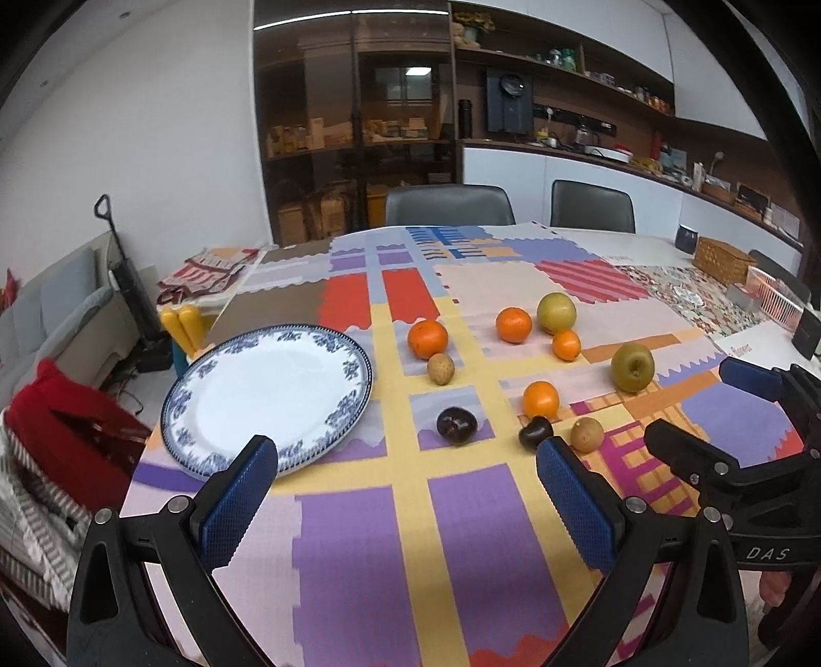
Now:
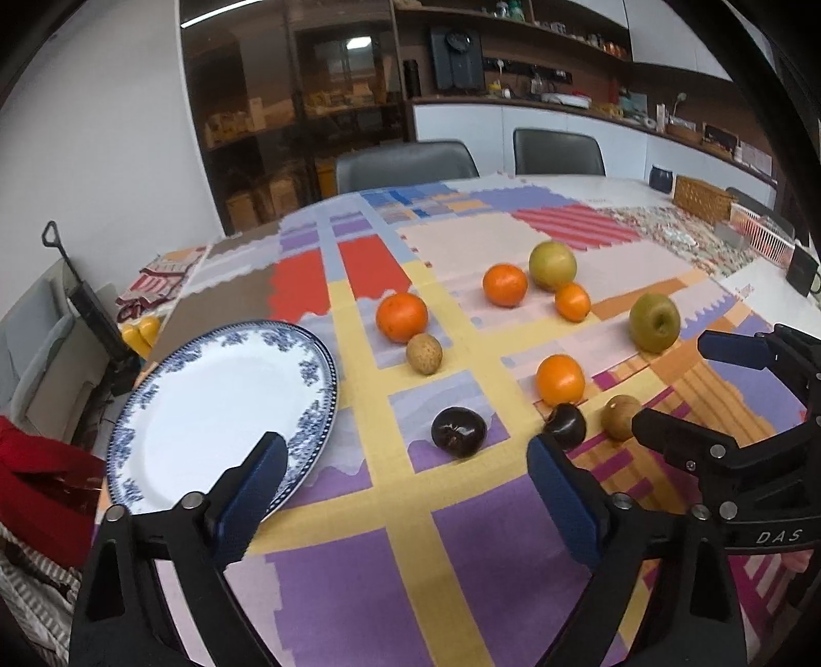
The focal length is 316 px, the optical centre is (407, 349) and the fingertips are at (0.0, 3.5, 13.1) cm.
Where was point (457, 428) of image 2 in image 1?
[455, 420]
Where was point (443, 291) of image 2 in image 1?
[463, 324]
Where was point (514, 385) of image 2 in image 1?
[506, 401]
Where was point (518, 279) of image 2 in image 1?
[524, 321]
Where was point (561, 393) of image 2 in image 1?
[538, 410]
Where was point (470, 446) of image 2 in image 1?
[463, 436]
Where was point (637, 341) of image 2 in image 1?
[615, 382]
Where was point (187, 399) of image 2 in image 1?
[243, 376]
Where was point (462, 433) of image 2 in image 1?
[457, 424]
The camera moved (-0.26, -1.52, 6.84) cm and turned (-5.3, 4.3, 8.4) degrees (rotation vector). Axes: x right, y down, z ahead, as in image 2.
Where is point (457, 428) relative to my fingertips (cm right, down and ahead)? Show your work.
Match in image 1: (455, 420)
Lens distortion: small
With the camera's turn undone = (455, 420) rotated by (5.3, -4.3, -8.4) degrees = (438, 384)
Disparity in y = 384 - 428 = -44 px
Pixels from centre = 384 - 349 = 35 px
Depth = (focal length * move down - pixels from centre * move ahead) / disparity = (316 * (-1.52) - 35 * 6.84) / (-44) = (-480.32 - 239.4) / (-44) = -719.72 / (-44) = 16.4 cm
Right of the camera ~ 2.7 cm
Down from the camera ~ 4.2 cm
Offset = (right, down, depth) - fingertips = (2.7, 4.2, 16.4) - (0.0, 3.5, 13.1) = (2.7, 0.7, 3.3) cm
Would closing now pinch that exact spot? no
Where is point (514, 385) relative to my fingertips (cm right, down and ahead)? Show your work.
Match in image 1: (506, 401)
Lens distortion: small
With the camera's turn undone = (506, 401) rotated by (5.3, -4.3, -8.4) degrees = (484, 358)
Disparity in x = 484 - 514 = -30 px
Pixels from centre = 484 - 407 = 77 px
Depth = (focal length * move right - pixels from centre * move ahead) / disparity = (316 * (-0.26) - 77 * 6.84) / (-30) = (-82.16 - 526.68) / (-30) = -608.84 / (-30) = 20.3 cm
Right of the camera ~ 7.2 cm
Down from the camera ~ 2.4 cm
Offset = (right, down, depth) - fingertips = (7.2, 2.4, 20.3) - (0.0, 3.5, 13.1) = (7.2, -1.1, 7.2) cm
Would closing now pinch that exact spot? no
